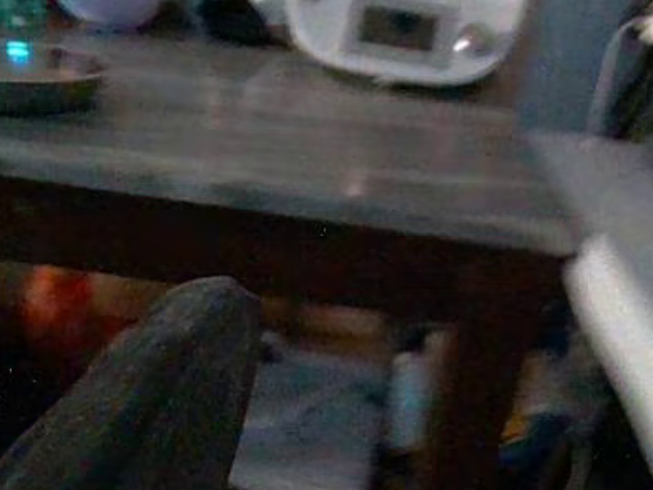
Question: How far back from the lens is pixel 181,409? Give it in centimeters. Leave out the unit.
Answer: 7.2

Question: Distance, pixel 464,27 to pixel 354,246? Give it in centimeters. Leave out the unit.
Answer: 42.8

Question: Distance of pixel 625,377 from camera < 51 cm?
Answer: Yes.

